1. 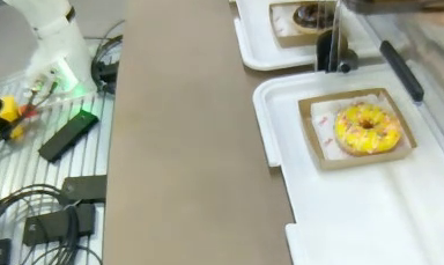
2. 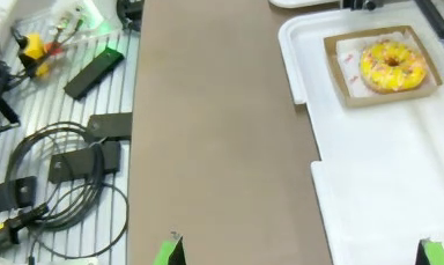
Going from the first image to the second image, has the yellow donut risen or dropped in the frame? risen
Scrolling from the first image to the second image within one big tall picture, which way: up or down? down
